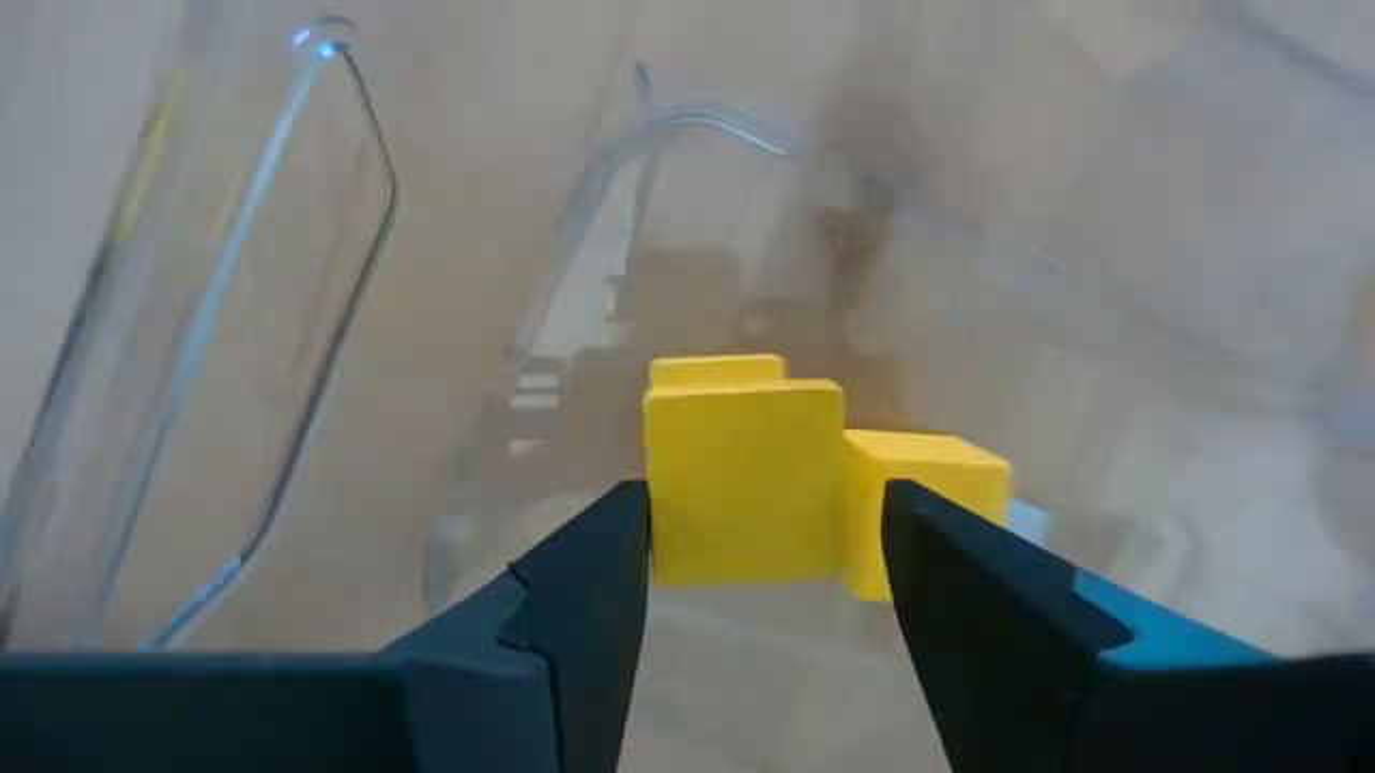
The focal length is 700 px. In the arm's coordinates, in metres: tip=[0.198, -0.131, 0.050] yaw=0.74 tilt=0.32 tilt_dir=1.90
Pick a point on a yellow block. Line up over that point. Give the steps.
Yellow block: pixel (740, 484)
Going straight down, the gripper lands at: (745, 500)
Offset right in the picture ≈ -0.001 m
Offset up in the picture ≈ 0.002 m
Picture right, in the arm's axes = (cos(yaw), sin(yaw)) = (cos(0.74), sin(0.74)) = (0.738, 0.674)
Picture up, in the arm's axes = (-sin(yaw), cos(yaw)) = (-0.674, 0.738)
Move = offset right × picture right + offset up × picture up = -0.001 × (0.738, 0.674) + 0.002 × (-0.674, 0.738) = (-0.002, 0.001) m
Target = tip + move = (0.198, -0.131) + (-0.002, 0.001) = (0.196, -0.130) m
Length of the move = √((-0.002)² + 0.001²) = 0.002 m
Already lined up (within 0.02 m)? 0.002 < 0.02, so yes
